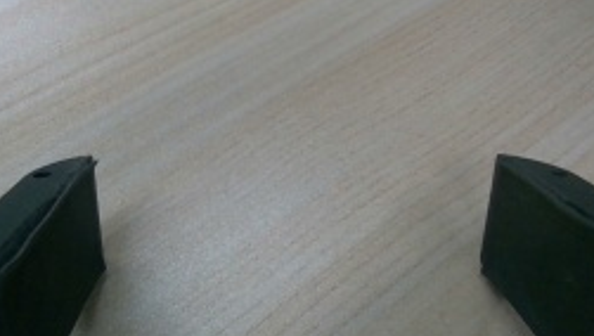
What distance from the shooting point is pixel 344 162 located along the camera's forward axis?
11.9cm

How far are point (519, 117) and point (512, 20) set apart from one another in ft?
0.106

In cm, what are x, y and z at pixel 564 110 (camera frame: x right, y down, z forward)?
(6.6, -1.5, 13.2)

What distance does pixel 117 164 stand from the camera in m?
0.113

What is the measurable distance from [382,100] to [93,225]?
0.247ft

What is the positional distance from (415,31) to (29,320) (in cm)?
11.5

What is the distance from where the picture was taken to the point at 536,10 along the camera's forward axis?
14.7 cm

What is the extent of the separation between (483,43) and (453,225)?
5.4 cm

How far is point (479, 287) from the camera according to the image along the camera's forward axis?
0.109 meters

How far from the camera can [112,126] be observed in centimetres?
11.7

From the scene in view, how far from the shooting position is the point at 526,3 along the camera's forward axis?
0.148 m

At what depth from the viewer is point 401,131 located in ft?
0.409

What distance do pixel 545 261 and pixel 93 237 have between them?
2.80 inches

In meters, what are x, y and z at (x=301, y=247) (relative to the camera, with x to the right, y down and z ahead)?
(0.001, 0.017, 0.109)

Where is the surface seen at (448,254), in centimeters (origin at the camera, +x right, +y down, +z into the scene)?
(3.1, 1.8, 11.2)

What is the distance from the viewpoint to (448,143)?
0.124 meters

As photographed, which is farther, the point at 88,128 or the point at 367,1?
the point at 367,1

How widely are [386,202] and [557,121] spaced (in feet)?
0.163

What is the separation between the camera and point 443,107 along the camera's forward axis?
129 millimetres

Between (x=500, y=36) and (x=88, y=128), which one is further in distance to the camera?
(x=500, y=36)
